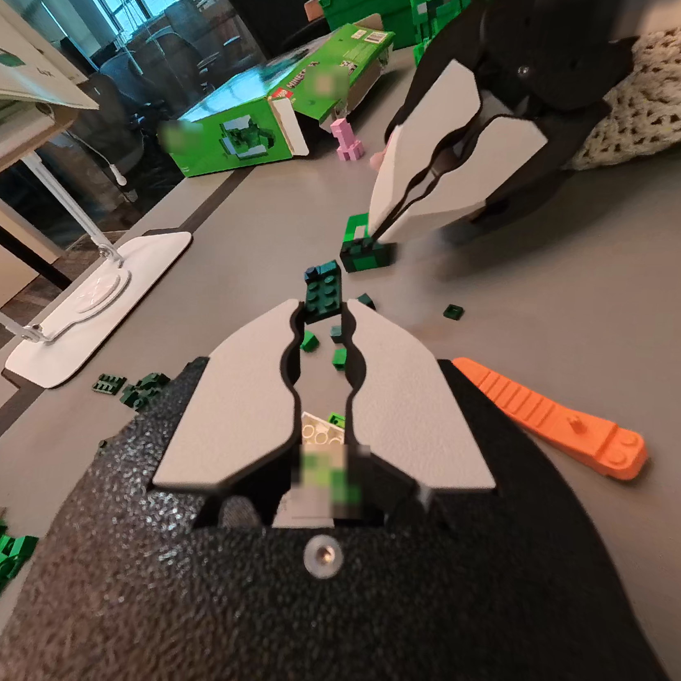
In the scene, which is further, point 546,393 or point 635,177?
point 635,177

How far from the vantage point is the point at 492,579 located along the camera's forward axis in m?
0.050

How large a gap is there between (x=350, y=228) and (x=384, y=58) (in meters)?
0.355

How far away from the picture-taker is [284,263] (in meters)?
0.285

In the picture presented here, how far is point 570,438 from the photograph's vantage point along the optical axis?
12.9 centimetres

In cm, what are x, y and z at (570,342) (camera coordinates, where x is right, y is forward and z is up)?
(10.4, 16.0, 0.0)

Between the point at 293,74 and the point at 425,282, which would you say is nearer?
the point at 425,282

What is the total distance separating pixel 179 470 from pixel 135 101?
405.8 cm

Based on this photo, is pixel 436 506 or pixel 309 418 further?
pixel 309 418

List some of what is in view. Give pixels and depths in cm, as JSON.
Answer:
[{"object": "dark green plate", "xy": [323, 288], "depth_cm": 14.3}, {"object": "small green block build", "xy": [365, 256], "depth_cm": 23.1}, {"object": "grey table", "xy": [565, 274], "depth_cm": 18.2}, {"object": "orange brick separator", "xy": [545, 418], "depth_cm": 13.9}, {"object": "green box", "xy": [250, 121], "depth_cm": 40.4}]

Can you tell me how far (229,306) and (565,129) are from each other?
24.5 centimetres

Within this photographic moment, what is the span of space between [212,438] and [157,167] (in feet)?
10.722

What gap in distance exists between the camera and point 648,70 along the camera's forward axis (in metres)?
0.185

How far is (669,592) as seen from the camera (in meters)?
0.106

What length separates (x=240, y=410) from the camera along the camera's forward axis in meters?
0.078

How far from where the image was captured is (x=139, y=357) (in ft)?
0.907

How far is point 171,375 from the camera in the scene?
0.811ft

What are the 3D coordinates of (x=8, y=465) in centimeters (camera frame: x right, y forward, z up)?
(-26.5, 25.0, -9.9)
